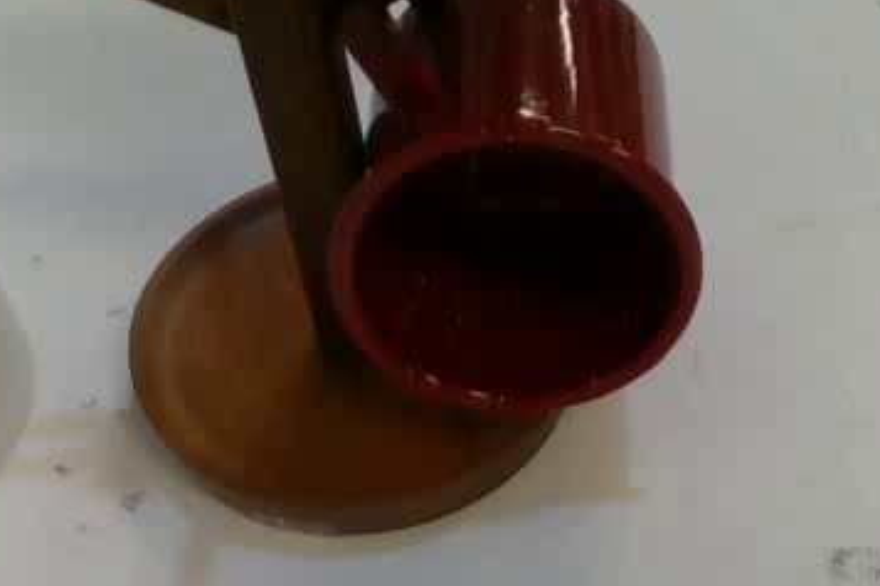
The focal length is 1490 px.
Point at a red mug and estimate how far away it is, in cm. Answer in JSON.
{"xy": [513, 247], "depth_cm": 47.0}
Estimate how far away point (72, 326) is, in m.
0.522
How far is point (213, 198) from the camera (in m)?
0.555
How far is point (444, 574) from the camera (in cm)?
45.0
